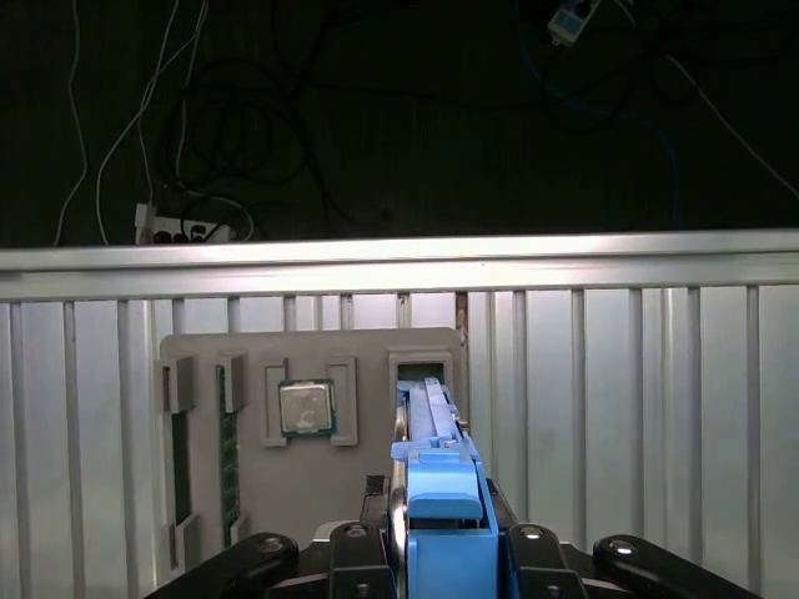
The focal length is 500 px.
To get the disk located at [431, 431] sharp after focusing on the processor chip located at [306, 407], would the focus have to move closer in?
a) no
b) yes
Answer:
b) yes
Put a dot at the midpoint of the disk located at [431, 431] and the processor chip located at [306, 407]: is the processor chip located at [306, 407] to the dot's left or right?
a) left
b) right
Answer:
a) left
Does nudging the disk located at [431, 431] on its right side, as the camera sees it, move it closer or farther, relative to the processor chip located at [306, 407]?
a) closer
b) farther
Answer:
a) closer
